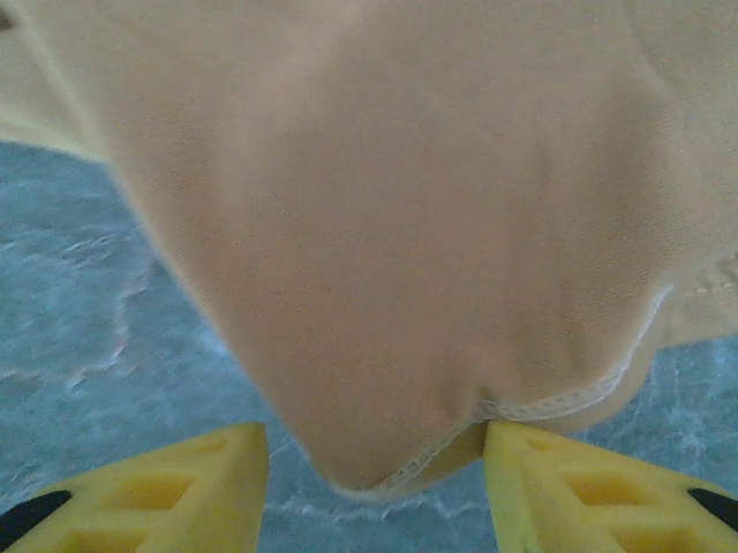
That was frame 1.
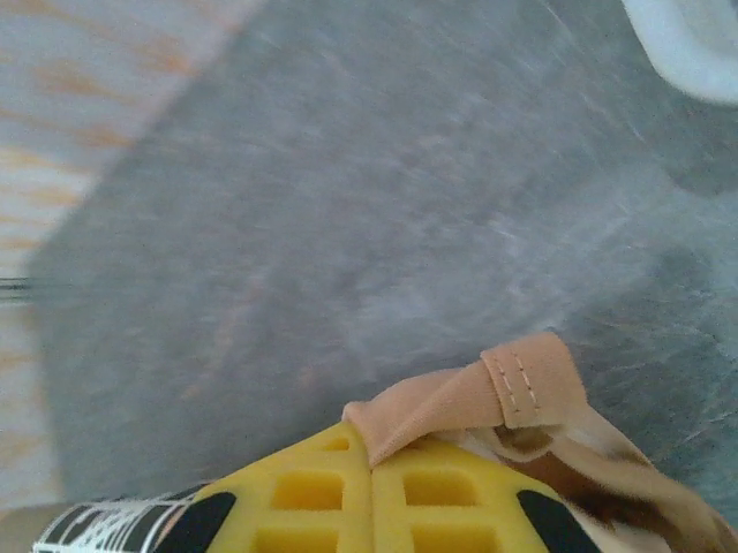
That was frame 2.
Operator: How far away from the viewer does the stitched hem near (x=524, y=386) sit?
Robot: 7.8 cm
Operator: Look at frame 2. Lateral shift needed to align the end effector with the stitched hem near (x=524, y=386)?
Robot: 2.6 cm to the right
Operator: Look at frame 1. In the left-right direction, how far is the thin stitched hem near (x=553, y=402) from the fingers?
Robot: 3.8 cm to the right
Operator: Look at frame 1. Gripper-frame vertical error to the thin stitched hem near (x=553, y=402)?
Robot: 0.6 cm up
